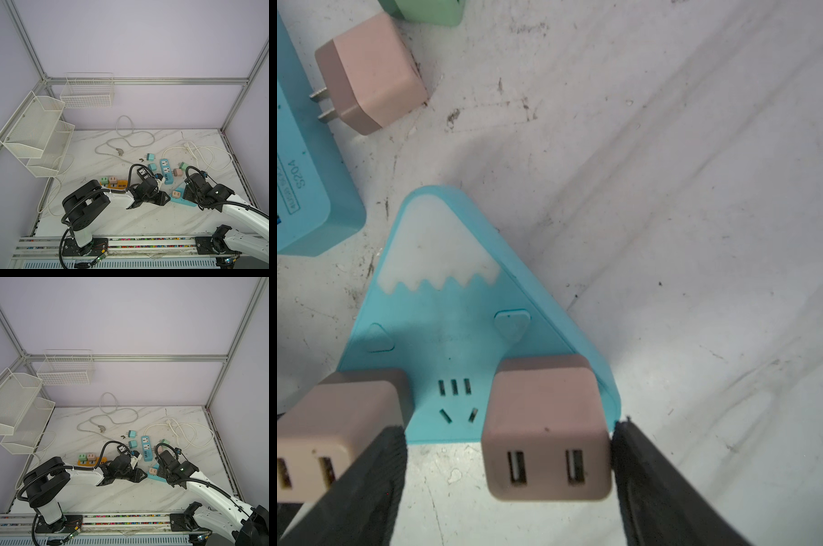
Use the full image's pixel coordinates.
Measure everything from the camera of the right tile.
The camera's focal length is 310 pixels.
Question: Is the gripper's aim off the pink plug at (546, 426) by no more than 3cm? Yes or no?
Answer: Yes.

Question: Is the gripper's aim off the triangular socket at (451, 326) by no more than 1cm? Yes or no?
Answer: No.

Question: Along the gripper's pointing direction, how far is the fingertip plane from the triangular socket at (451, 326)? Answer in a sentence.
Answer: The along-axis distance from the fingertips to the triangular socket at (451, 326) works out to 5.0cm.

